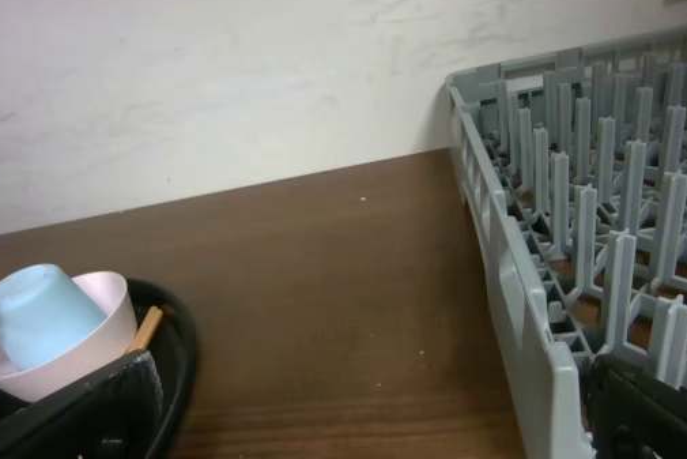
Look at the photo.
[request] If I flick the bowl @ (33, 383) sideways toward whichever left-or-right border of the image is closest, does it go right or left?
[reply] Left.
[request] Would the NumPy slice img[:, :img.shape[1] // 2] include the part of the bowl @ (33, 383)?
[reply] Yes.
[request] After a left-right mirror of this image, would the cup @ (41, 315) sit in the right or left half?
[reply] Right.
